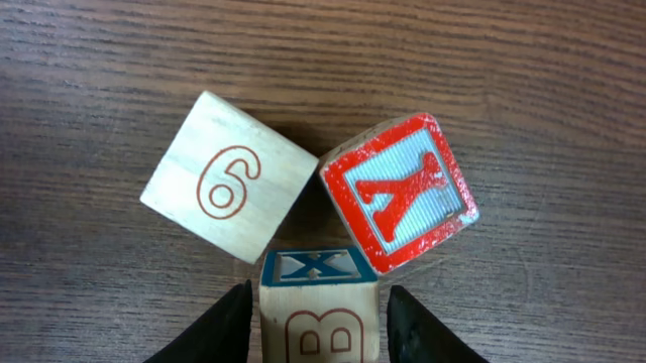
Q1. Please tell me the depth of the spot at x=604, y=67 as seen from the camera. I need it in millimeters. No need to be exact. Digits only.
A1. 110

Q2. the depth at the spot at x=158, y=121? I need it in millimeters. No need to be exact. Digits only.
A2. 100

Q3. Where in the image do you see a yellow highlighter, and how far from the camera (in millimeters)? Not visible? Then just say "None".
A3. None

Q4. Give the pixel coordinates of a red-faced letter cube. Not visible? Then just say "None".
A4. x=400, y=192

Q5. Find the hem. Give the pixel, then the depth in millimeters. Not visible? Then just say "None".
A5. None

